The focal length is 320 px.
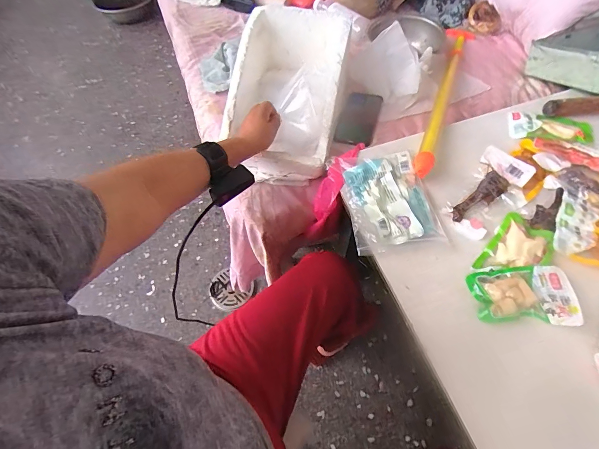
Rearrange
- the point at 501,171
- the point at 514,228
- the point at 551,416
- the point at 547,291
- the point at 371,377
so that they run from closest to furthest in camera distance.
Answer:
1. the point at 551,416
2. the point at 547,291
3. the point at 514,228
4. the point at 501,171
5. the point at 371,377

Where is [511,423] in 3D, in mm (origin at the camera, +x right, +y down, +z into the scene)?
(258, 243, 386)

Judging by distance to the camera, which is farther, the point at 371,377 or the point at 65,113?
the point at 65,113

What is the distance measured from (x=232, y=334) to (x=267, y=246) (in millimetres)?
209

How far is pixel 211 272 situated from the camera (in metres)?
0.986

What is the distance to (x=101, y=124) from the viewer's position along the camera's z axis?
1359 millimetres

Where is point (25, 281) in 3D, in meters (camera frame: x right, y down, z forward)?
(-0.165, 0.034, 0.190)

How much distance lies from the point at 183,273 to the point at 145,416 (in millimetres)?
819

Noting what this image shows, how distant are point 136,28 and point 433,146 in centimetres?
199.5

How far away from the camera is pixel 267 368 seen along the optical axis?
17.29 inches

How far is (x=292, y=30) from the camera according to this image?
0.700 m

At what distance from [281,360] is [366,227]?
0.232 meters

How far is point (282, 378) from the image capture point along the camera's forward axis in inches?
17.26

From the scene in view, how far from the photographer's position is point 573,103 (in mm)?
600

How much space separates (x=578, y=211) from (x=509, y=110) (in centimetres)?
26.3

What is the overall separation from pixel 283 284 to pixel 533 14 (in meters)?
0.875

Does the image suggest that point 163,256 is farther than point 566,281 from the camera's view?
Yes

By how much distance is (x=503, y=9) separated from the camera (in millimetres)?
818

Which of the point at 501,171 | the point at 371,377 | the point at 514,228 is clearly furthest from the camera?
the point at 371,377

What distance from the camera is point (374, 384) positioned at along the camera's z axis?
0.807 metres

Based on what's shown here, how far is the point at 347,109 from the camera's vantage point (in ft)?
2.438

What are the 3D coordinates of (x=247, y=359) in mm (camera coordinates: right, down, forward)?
(-74, 193, 451)

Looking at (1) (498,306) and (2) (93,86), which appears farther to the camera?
(2) (93,86)
